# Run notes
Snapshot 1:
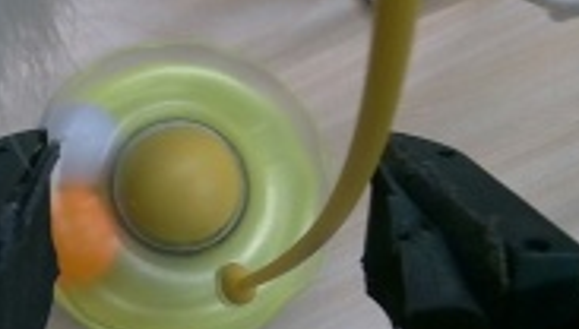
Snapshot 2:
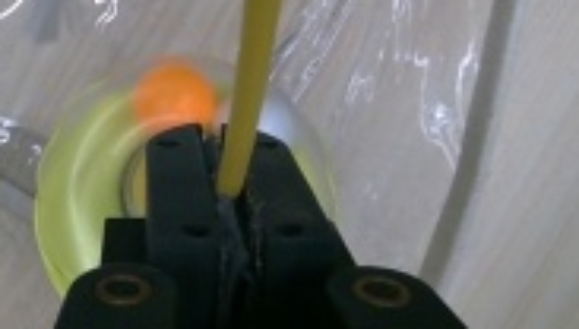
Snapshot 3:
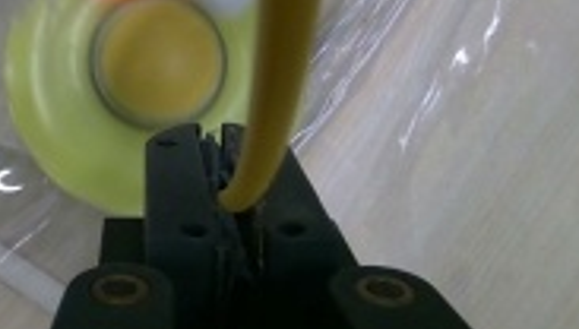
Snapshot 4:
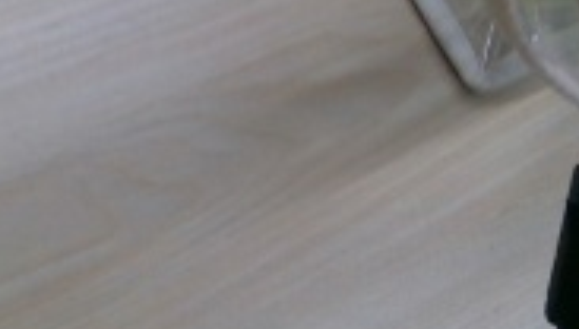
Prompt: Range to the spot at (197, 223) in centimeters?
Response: Approximately 23.7 cm.

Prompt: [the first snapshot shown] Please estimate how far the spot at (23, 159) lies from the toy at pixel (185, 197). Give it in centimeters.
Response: Approximately 9.0 cm.

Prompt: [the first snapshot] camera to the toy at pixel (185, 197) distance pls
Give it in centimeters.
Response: Approximately 17.9 cm.

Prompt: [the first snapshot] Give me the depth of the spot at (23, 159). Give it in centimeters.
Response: Approximately 9.0 cm.

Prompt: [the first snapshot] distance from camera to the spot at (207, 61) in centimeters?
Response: Approximately 19.7 cm.

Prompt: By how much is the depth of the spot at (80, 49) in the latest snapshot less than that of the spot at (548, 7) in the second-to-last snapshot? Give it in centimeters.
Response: 5.0 cm.

